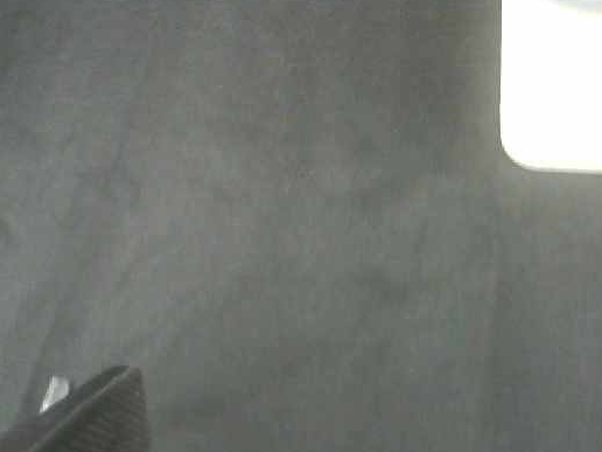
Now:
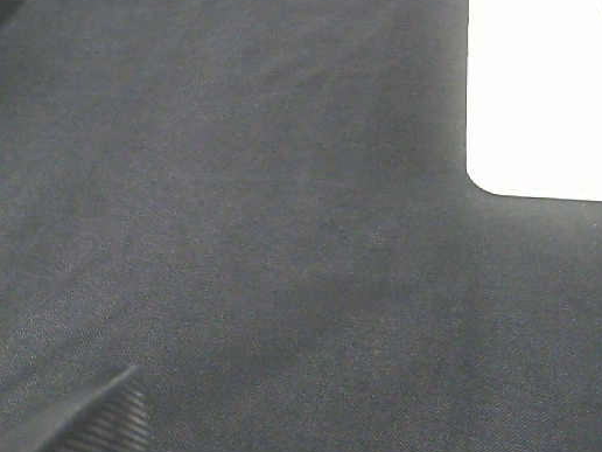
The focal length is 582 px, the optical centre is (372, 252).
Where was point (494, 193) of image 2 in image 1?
[528, 167]
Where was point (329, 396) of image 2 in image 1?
[369, 393]
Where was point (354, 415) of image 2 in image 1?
[392, 411]
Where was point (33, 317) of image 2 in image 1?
[96, 315]
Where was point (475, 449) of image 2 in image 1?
[502, 443]
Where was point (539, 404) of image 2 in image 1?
[562, 400]
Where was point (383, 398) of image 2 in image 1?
[418, 395]
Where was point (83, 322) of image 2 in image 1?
[141, 320]
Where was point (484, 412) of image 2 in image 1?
[511, 408]
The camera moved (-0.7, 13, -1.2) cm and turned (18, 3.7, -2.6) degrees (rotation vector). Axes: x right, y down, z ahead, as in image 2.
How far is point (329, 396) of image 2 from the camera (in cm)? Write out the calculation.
Match in image 1: (369, 393)
Lens distortion: small
Without the rotation = (369, 393) rotated by (-18, -3.7, 2.6) degrees = (316, 610)
Parallax in y = 610 - 396 = 214 px
Pixels from centre = 610 - 252 = 358 px
Depth = (focal length × move down - pixels from centre × move ahead) / parallax = (582 × 13 - 358 × (-1.2)) / 214 = (7566 - (-429.6)) / 214 = 7995.6 / 214 = 37.4 cm
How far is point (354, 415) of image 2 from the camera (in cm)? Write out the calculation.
Match in image 1: (392, 411)
Lens distortion: small
Without the rotation = (392, 411) rotated by (-18, -3.7, 2.6) degrees = (341, 634)
Parallax in y = 634 - 415 = 219 px
Pixels from centre = 634 - 252 = 382 px
Depth = (focal length × move down - pixels from centre × move ahead) / parallax = (582 × 13 - 382 × (-1.2)) / 219 = (7566 - (-458.4)) / 219 = 8024.4 / 219 = 36.6 cm
